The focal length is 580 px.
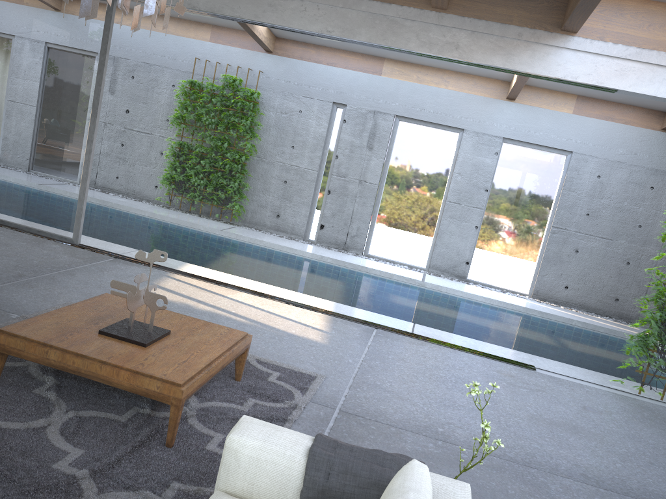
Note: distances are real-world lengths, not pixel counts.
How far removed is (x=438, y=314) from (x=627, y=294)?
3.99 m

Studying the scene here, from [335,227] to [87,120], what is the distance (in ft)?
15.8

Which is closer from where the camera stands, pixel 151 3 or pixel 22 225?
pixel 151 3

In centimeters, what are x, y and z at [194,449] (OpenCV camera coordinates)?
(-71, 103, 295)

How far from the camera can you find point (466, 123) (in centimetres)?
955

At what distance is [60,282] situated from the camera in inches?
201

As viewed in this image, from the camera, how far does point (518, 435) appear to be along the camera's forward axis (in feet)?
13.2

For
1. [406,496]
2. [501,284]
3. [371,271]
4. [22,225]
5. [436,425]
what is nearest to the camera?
[406,496]

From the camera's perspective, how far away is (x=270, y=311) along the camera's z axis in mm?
5661

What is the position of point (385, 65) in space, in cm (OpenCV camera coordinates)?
(89, -312, 978)

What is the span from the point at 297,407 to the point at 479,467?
1166 mm

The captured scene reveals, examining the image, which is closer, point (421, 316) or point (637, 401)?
point (637, 401)

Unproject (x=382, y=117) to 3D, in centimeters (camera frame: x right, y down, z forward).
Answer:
(85, -224, 980)

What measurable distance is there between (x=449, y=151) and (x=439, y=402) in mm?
6195

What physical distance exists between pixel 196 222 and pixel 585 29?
262 inches

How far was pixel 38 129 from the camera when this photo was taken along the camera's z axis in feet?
21.3

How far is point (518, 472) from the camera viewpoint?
3.49 metres

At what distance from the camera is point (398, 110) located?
383 inches

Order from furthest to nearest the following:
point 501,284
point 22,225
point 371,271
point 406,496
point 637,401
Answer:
point 501,284 → point 371,271 → point 22,225 → point 637,401 → point 406,496

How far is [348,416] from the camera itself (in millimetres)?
3740

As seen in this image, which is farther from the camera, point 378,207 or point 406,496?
point 378,207

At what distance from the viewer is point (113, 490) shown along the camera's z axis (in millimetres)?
2497

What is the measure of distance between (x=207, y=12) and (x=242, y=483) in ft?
16.5
